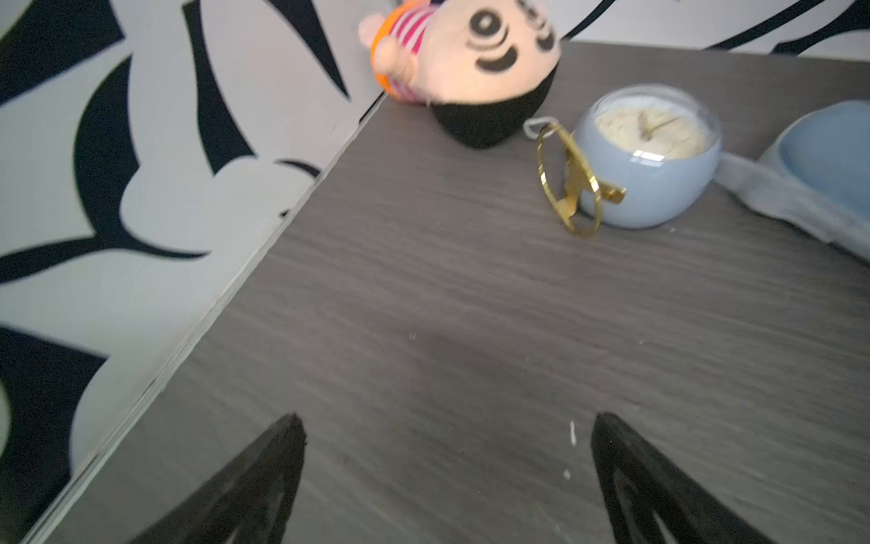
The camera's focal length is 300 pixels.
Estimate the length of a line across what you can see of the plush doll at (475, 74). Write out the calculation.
True size ≈ 15.4 cm
Edges: (375, 74), (554, 74)
Apparent size = 554 − 375 = 179 px
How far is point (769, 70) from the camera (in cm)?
28.6
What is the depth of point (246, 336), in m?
0.212
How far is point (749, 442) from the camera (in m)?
0.145
